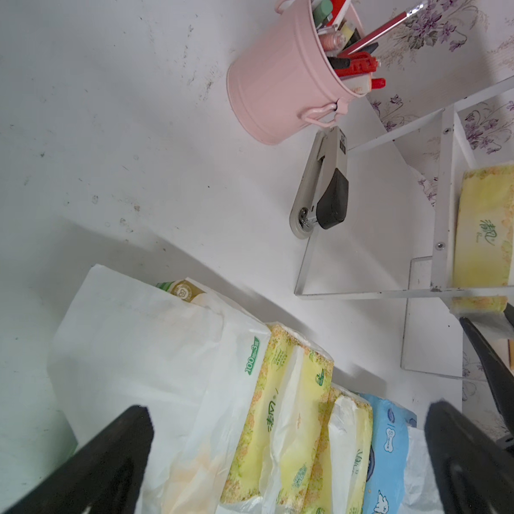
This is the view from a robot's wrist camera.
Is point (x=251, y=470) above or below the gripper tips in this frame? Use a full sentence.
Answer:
In the frame, point (x=251, y=470) is below the gripper tips.
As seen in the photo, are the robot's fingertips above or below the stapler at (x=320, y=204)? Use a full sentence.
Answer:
In the photo, the robot's fingertips are below the stapler at (x=320, y=204).
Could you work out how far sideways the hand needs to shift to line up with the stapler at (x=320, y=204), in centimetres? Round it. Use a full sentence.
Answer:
To line the gripper up with the stapler at (x=320, y=204), it needs to move 3 centimetres to the right.
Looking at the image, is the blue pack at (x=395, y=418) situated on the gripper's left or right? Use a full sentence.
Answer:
To grasp the blue pack at (x=395, y=418), the jaws have to slide right.
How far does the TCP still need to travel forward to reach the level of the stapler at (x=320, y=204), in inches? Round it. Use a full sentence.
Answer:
Ignoring sideways offset, the stapler at (x=320, y=204) is ahead of the fingertips along the gripper's axis by 10 inches.
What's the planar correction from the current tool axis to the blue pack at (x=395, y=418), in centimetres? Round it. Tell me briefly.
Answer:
Shift 13 centimetres to the right and 24 centimetres down.
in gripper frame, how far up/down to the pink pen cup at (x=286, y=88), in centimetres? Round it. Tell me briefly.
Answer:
You'd move 9 centimetres up.
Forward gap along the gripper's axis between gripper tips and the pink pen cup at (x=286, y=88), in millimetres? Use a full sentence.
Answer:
The fingertips would draw even with the pink pen cup at (x=286, y=88) after a forward move of 230 millimetres.
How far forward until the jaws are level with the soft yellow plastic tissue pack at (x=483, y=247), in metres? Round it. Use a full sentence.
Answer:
Depth-wise, along the approach, the soft yellow plastic tissue pack at (x=483, y=247) lies in front of the fingers by 0.14 metres.
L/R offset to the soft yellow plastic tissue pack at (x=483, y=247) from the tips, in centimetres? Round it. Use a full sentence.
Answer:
Centering the tool tip on the soft yellow plastic tissue pack at (x=483, y=247) calls for a sideways translation of 15 centimetres to the right.
